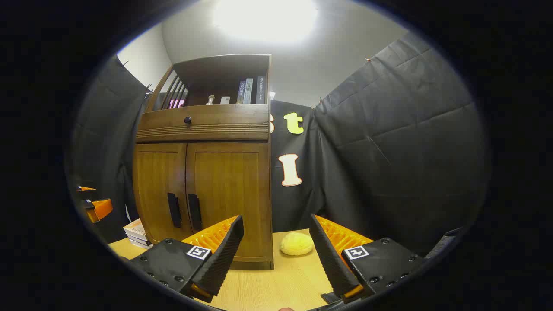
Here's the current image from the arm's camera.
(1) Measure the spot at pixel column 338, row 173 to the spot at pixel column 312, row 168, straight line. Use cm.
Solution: About 35.8 centimeters, straight-line.
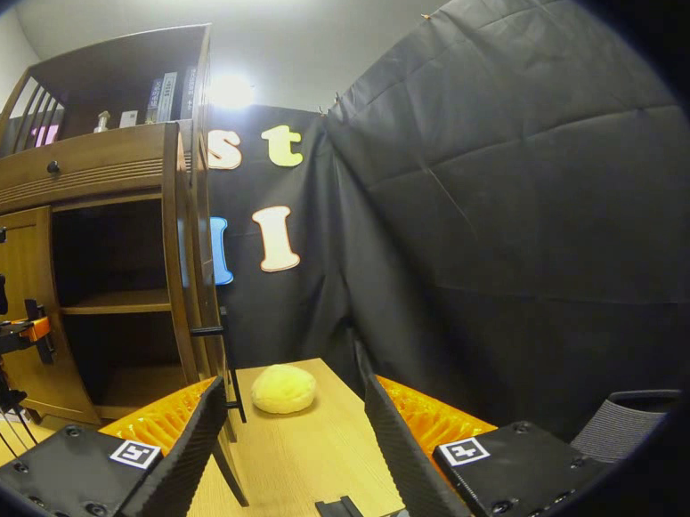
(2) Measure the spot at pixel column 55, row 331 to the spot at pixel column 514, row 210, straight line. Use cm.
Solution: About 96.4 centimeters, straight-line.
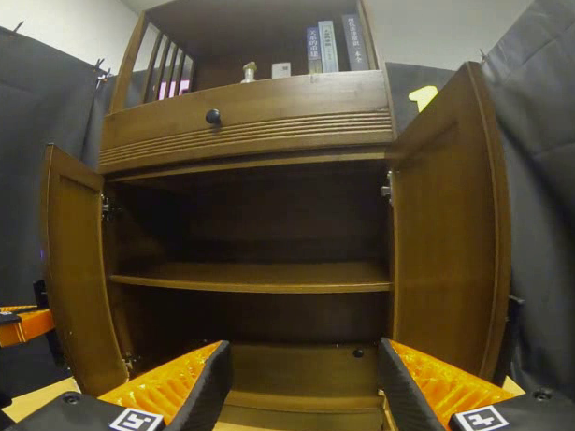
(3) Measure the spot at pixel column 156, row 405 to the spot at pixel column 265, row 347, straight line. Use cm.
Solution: About 78.7 centimeters, straight-line.
